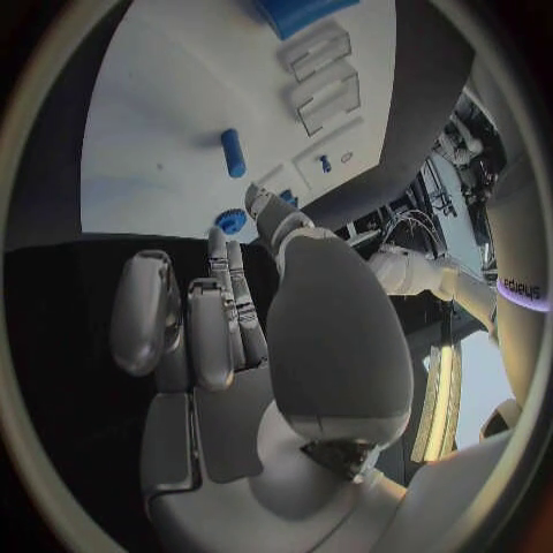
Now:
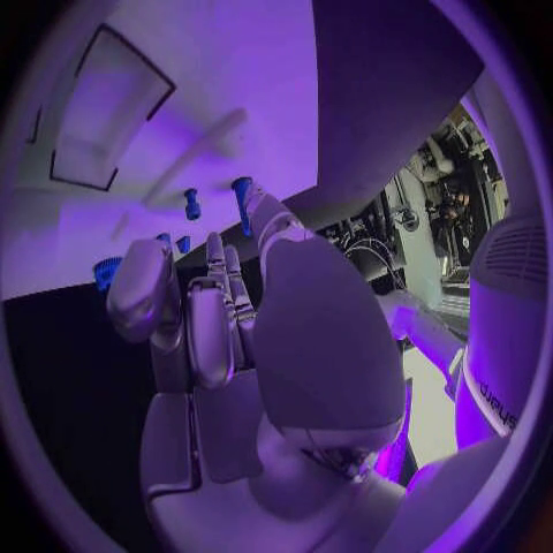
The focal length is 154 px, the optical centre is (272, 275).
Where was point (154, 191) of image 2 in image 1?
[308, 151]
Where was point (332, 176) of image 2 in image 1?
[387, 158]
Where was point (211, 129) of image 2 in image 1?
[348, 124]
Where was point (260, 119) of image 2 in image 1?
[366, 123]
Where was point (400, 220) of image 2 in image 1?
[438, 206]
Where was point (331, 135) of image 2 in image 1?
[390, 131]
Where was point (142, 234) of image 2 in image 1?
[278, 184]
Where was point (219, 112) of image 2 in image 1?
[354, 117]
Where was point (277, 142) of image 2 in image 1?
[368, 135]
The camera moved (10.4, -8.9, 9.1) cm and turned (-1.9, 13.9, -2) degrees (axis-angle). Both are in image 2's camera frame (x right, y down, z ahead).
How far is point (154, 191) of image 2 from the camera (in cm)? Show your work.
Same point in image 1: (308, 151)
Lens distortion: too large to triangulate
Estimated depth ≈ 9.6 cm
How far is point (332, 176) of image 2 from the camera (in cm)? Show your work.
Same point in image 1: (387, 158)
Lens distortion: too large to triangulate
Estimated depth ≈ 19.7 cm
